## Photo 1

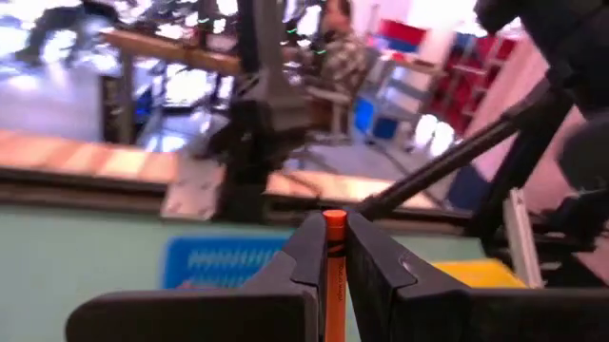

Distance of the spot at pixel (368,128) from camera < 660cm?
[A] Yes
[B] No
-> [A] Yes
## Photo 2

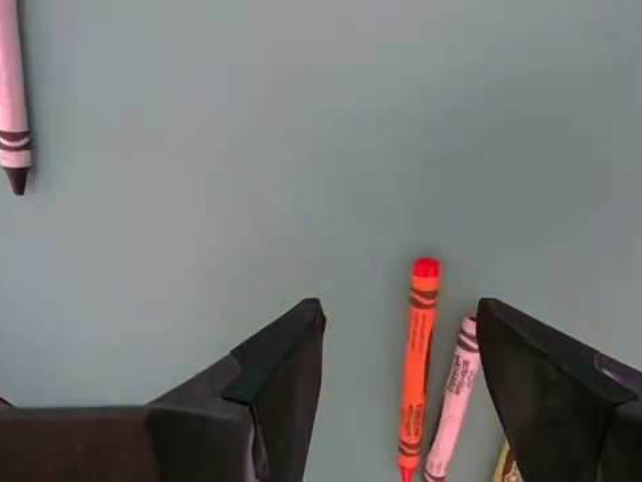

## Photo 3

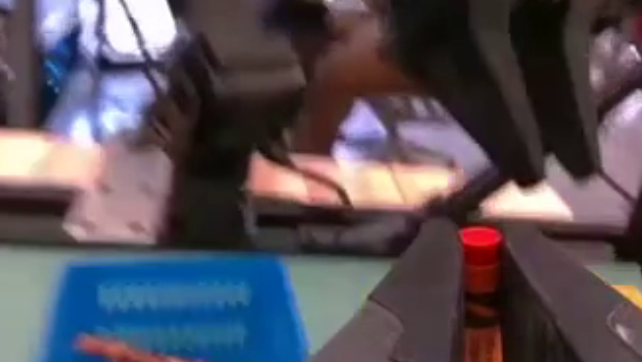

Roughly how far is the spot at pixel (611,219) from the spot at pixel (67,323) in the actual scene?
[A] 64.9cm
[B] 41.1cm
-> [B] 41.1cm
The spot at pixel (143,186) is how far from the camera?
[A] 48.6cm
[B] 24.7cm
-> [A] 48.6cm
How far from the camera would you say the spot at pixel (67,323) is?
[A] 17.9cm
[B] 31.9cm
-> [B] 31.9cm
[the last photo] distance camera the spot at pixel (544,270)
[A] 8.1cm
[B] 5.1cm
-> [A] 8.1cm
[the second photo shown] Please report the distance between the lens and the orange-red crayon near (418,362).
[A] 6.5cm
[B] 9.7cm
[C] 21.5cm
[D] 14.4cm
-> [D] 14.4cm
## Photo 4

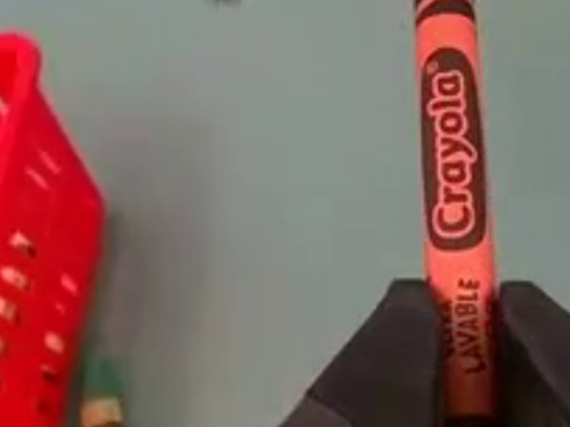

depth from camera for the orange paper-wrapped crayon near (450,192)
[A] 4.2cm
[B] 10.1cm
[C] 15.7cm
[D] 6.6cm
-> [B] 10.1cm
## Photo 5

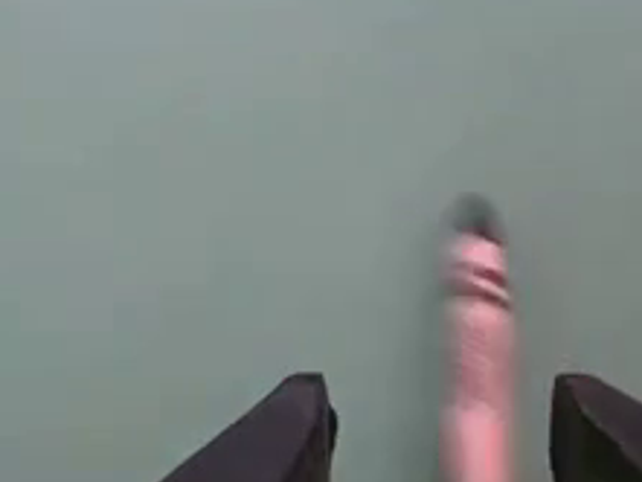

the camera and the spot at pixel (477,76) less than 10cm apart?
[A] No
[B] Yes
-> [A] No
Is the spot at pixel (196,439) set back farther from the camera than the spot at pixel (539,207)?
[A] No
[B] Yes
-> [A] No
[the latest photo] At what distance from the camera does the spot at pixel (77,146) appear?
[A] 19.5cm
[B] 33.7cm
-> [A] 19.5cm
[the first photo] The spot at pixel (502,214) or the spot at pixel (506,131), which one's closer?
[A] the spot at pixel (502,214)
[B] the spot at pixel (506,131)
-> [B] the spot at pixel (506,131)
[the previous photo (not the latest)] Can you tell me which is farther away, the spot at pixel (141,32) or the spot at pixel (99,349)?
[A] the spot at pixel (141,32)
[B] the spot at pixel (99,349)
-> [A] the spot at pixel (141,32)
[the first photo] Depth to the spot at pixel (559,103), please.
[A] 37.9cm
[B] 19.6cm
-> [A] 37.9cm
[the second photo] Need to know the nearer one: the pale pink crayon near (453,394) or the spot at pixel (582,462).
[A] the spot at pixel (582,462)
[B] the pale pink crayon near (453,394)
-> [A] the spot at pixel (582,462)
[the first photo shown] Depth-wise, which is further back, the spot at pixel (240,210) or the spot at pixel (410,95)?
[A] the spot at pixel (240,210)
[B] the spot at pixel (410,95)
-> [B] the spot at pixel (410,95)
